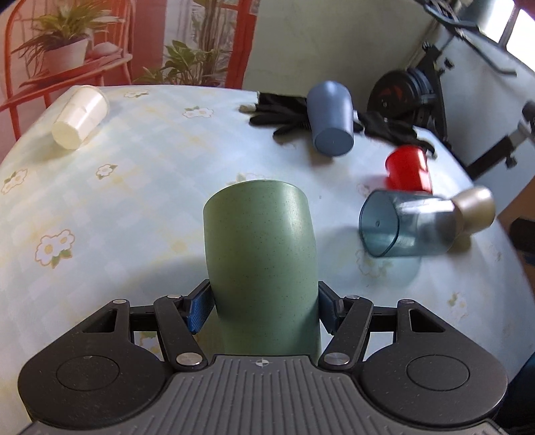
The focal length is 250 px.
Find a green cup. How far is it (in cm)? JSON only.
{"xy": [261, 264], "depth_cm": 11.0}
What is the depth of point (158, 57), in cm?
63.9
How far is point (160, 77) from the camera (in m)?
0.70
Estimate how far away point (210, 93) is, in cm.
36.9
